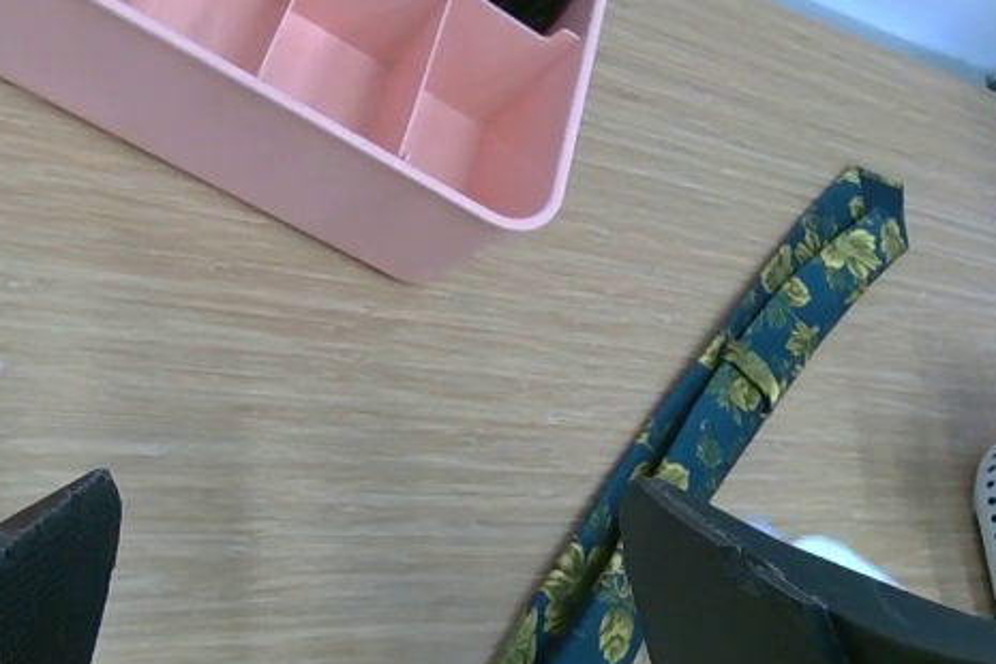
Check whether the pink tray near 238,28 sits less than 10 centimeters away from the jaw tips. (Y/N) N
